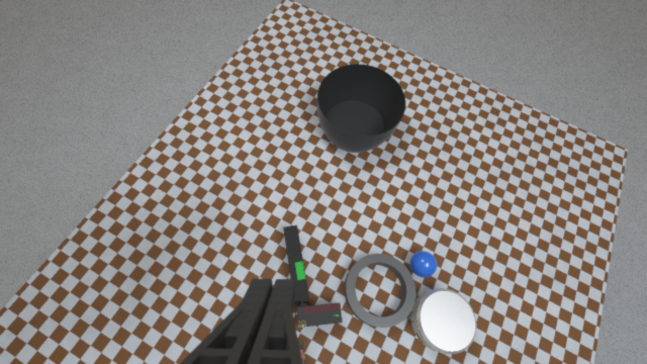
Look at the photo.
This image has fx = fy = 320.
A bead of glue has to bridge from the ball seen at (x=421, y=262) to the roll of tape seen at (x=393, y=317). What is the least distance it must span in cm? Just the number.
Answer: 0.7
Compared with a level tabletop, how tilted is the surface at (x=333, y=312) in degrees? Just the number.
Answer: 0
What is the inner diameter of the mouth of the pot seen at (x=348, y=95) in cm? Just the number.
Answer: 14.5
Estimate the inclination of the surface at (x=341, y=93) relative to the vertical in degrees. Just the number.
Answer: 18
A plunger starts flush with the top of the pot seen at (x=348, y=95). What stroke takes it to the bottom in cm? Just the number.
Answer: 8.0
